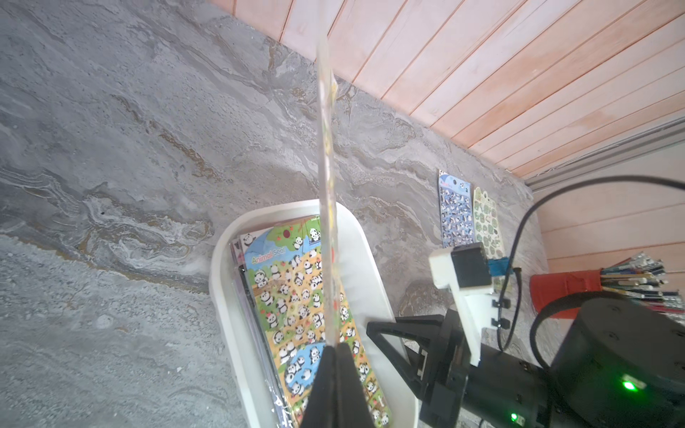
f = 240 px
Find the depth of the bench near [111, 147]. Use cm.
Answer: ~23 centimetres
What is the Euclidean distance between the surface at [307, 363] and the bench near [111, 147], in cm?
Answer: ~27 centimetres
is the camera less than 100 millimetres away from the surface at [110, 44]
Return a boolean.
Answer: false
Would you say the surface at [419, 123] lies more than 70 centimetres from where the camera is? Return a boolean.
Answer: false
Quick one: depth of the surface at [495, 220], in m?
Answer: ~0.52 metres
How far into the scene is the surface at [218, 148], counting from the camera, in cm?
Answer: ~28 centimetres
